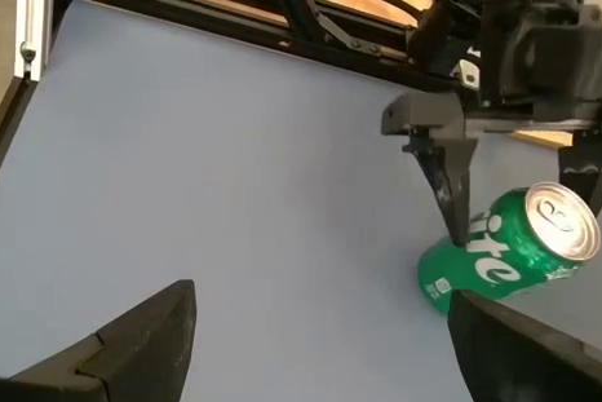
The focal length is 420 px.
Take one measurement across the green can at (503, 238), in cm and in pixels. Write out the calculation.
Actual span ≈ 6.0 cm
Endpoints: (492, 204), (520, 290)
Apparent span = √((520 - 492)² + (290 - 204)²) = 90 px
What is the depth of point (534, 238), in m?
0.251
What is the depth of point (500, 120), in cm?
27.1
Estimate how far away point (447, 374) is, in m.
0.329
